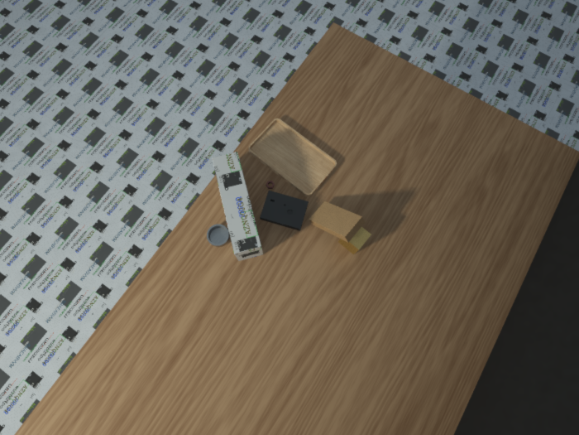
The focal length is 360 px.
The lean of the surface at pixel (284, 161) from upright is 90°.
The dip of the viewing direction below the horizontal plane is 74°.
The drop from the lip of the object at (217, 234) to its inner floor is 2.0 centimeters.
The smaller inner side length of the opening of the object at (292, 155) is 12.0 centimeters.
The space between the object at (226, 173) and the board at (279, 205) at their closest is 1.4 centimeters.
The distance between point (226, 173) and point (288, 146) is 22.0 centimeters.
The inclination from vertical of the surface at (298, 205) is 90°.
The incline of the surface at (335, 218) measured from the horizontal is 39°.
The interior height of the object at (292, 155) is 1.3 centimeters.
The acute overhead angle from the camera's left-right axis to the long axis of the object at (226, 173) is 75°.
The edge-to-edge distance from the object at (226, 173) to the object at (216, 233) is 0.6 centimeters.
